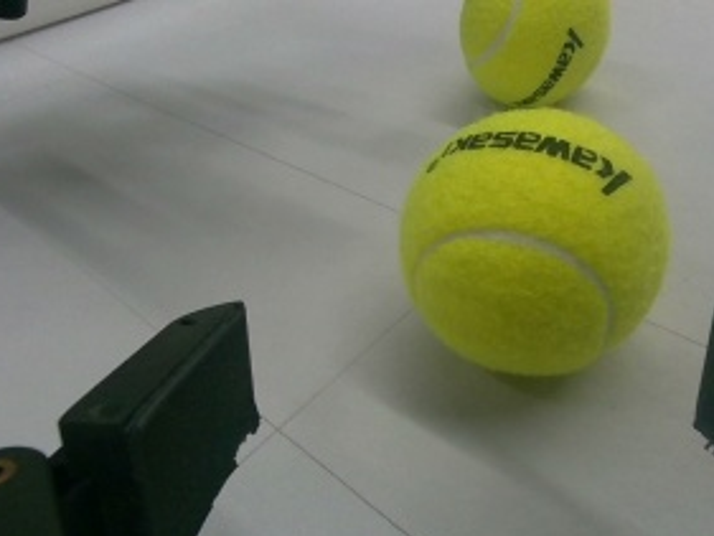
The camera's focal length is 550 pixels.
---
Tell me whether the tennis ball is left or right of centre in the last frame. right
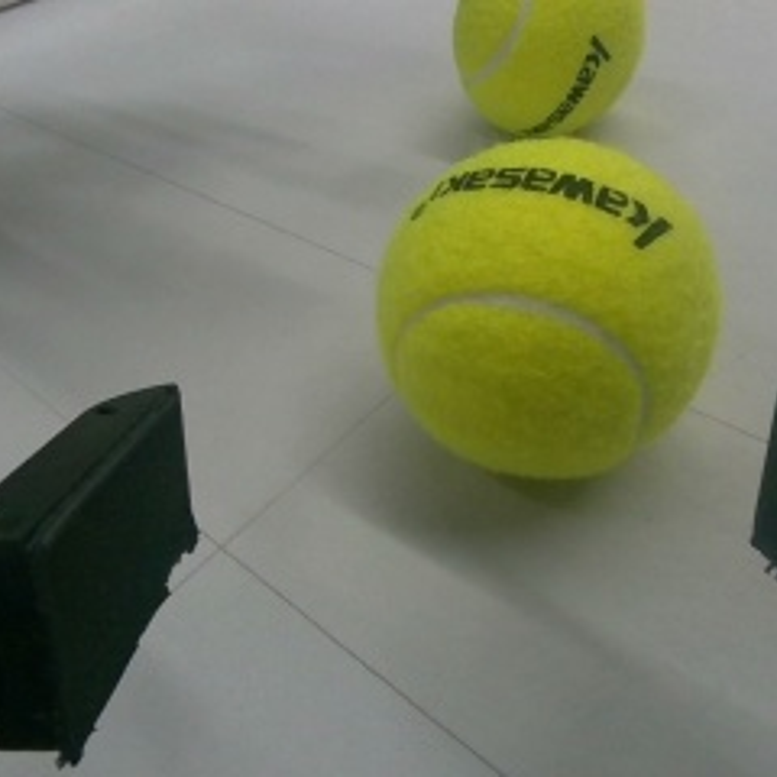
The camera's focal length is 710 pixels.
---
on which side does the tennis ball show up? right
